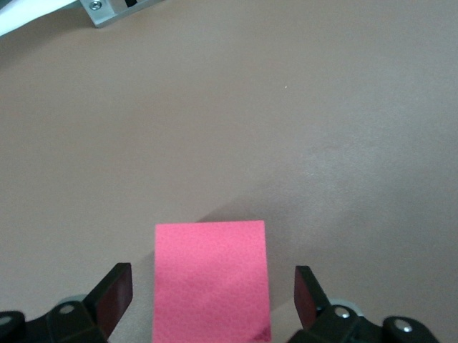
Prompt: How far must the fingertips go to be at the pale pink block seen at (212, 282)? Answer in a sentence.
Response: The gap between the jaw tips and the pale pink block seen at (212, 282) is about 0.03 metres.

